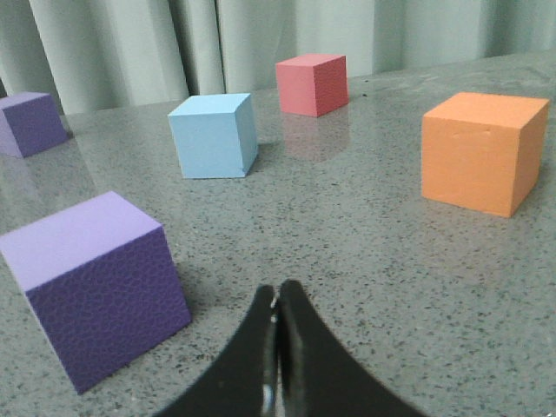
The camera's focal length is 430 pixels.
Next target the orange cube at 481,138: what gripper-frame move gets the fingertips there? (in cm) Return JSON. Use signs: + is right and down and forward.
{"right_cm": 12.2, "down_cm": -1.3, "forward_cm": 16.3}

What's the distance from my viewpoint to the purple cube at 91,265? (in cm) Return JSON.
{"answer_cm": 18.3}

Is the separation between the pebbly-textured sky-blue foam cube at 213,126 and the tool tip below 10 cm? Return JSON.
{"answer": false}

Right or left: which way to slide the gripper toward the purple cube at 91,265? Return JSON.
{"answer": "left"}

